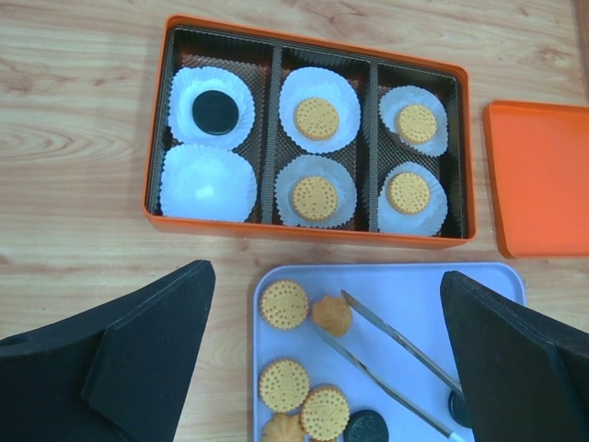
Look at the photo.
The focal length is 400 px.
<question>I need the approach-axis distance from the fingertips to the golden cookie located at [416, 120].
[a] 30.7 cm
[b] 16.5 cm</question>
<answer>[a]</answer>
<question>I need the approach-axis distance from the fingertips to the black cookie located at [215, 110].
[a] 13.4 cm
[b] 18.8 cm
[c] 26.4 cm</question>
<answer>[c]</answer>
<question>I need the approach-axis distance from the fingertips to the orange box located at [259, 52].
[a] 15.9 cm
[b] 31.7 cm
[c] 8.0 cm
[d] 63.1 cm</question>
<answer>[b]</answer>
